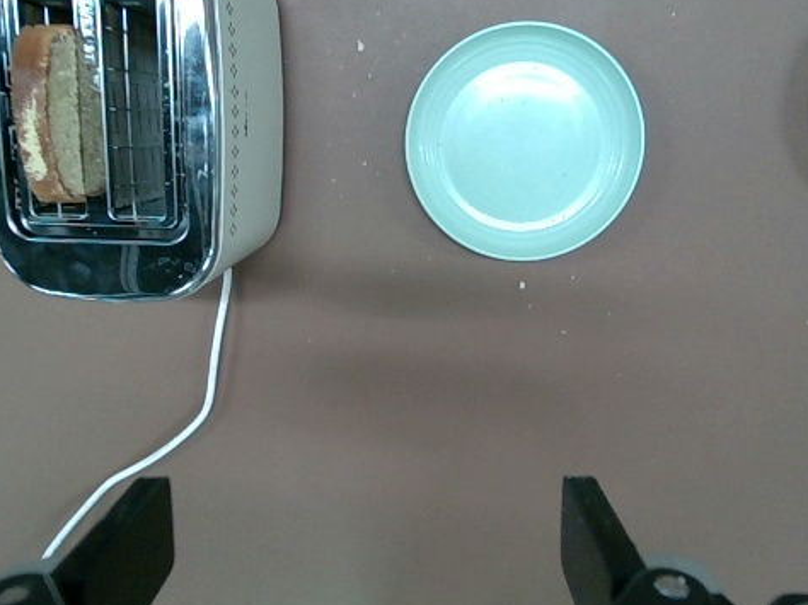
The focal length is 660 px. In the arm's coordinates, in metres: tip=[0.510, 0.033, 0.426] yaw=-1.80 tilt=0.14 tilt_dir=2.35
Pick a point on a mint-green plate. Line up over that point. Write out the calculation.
Mint-green plate: at (525, 130)
Spot straight below the gripper: (433, 216)
Error right in the image ≈ 0.080 m
Error up in the image ≈ 0.070 m
Image right, in the arm's axes = (cos(yaw), sin(yaw)) = (cos(-1.80), sin(-1.80)) = (-0.227, -0.974)
Image up, in the arm's axes = (-sin(yaw), cos(yaw)) = (0.974, -0.227)
Move = error right × image right + error up × image up = 0.080 × (-0.227, -0.974) + 0.070 × (0.974, -0.227) = (0.050, -0.094) m
Goal = tip + move = (0.510, 0.033) + (0.050, -0.094) = (0.560, -0.061) m
Length of the move = √(0.050² + (-0.094)²) = 0.106 m
Already lined up (within 0.02 m)? 0.106 ≥ 0.02, so no
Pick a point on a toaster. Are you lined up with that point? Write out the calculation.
Toaster: at (176, 21)
Spot straight below the gripper: (433, 216)
Error right in the image ≈ -0.146 m
Error up in the image ≈ 0.147 m
Image right, in the arm's axes = (cos(yaw), sin(yaw)) = (cos(-1.80), sin(-1.80)) = (-0.227, -0.974)
Image up, in the arm's axes = (-sin(yaw), cos(yaw)) = (0.974, -0.227)
Move = error right × image right + error up × image up = -0.146 × (-0.227, -0.974) + 0.147 × (0.974, -0.227) = (0.176, 0.109) m
Goal = tip + move = (0.510, 0.033) + (0.176, 0.109) = (0.686, 0.142) m
Length of the move = √(0.176² + 0.109²) = 0.207 m
Lined up (within 0.02 m)? 0.207 ≥ 0.02, so no
